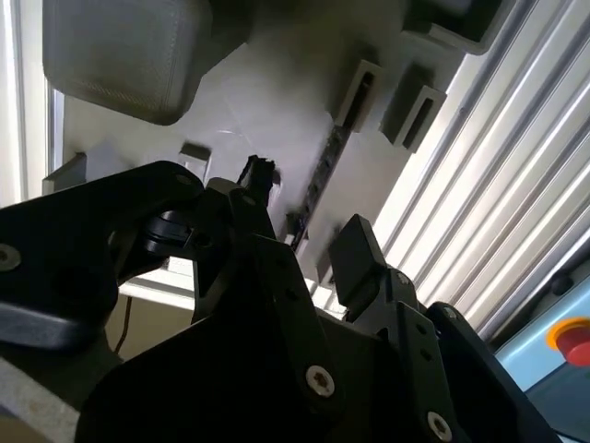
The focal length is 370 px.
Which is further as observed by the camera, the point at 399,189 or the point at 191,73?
the point at 399,189

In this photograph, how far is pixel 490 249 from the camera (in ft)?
0.919

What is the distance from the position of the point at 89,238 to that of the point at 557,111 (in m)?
0.266

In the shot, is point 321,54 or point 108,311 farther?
point 321,54

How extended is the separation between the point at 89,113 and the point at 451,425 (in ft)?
0.760

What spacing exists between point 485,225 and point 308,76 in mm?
171

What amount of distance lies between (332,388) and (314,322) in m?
0.016

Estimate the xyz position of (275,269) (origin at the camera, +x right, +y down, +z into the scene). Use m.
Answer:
(-0.004, 0.011, 0.085)

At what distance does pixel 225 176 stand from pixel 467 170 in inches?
6.38

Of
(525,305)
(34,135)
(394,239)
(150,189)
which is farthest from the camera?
(525,305)

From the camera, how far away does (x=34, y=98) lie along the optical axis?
0.703 feet

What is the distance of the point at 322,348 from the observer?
0.070 metres

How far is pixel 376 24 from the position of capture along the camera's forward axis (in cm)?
19.3

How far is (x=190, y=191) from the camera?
10.3 cm

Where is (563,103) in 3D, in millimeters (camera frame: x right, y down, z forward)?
(167, -72, 223)

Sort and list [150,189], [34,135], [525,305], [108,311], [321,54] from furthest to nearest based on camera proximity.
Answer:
[525,305]
[34,135]
[321,54]
[150,189]
[108,311]

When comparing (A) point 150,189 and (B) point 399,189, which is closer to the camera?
(A) point 150,189

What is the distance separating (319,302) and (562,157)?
0.665 ft

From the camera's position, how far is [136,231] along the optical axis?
3.50 inches

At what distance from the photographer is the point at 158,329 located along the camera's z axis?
31.6 cm

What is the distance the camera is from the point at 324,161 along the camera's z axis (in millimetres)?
228

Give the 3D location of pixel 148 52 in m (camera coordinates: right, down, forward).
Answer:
(-0.029, -0.034, 0.072)

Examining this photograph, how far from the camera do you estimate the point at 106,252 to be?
7.2cm
